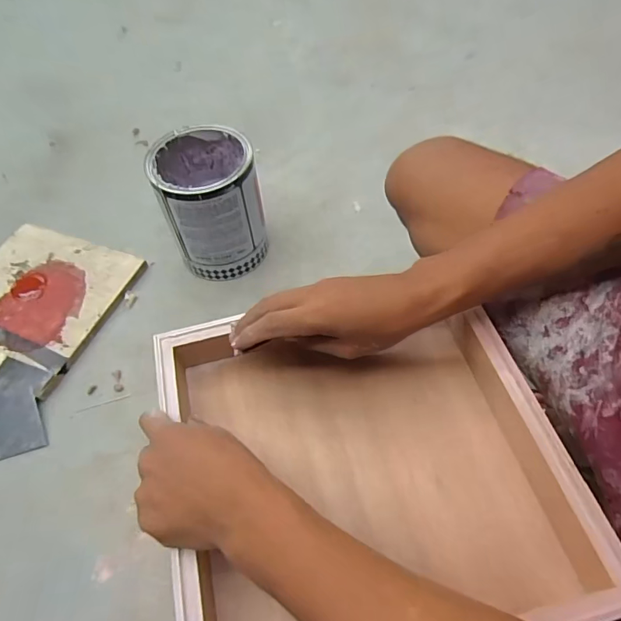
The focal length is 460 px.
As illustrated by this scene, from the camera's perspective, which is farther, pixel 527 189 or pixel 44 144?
pixel 44 144

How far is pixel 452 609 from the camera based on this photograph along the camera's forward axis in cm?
23.5

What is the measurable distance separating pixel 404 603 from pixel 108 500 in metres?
0.498

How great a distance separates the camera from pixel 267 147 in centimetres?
103.8

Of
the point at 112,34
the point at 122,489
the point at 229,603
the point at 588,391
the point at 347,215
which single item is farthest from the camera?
the point at 112,34

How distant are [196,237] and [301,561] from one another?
22.53 inches

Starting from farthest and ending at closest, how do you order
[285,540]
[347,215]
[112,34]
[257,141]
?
[112,34]
[257,141]
[347,215]
[285,540]

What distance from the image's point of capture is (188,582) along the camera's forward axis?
0.333 meters

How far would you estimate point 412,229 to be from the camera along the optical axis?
0.534 meters

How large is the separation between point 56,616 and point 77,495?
0.134 metres

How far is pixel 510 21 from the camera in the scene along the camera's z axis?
1205 mm

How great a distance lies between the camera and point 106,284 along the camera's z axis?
81.2 cm

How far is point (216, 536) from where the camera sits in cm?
31.3

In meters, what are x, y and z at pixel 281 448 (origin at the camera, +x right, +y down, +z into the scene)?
(-0.027, 0.129, 0.432)

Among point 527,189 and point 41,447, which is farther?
point 41,447

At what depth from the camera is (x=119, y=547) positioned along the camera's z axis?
0.575 meters

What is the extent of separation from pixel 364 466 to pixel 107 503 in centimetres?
37.9

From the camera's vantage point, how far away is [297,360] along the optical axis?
47.7cm

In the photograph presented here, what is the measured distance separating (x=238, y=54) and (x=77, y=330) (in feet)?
3.203

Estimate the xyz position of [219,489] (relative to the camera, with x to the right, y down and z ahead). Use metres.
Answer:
(-0.063, 0.123, 0.320)

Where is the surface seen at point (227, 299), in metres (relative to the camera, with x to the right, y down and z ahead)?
(-0.145, -0.020, 0.811)

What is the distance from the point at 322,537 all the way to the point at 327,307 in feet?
0.566

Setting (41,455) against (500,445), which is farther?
(41,455)
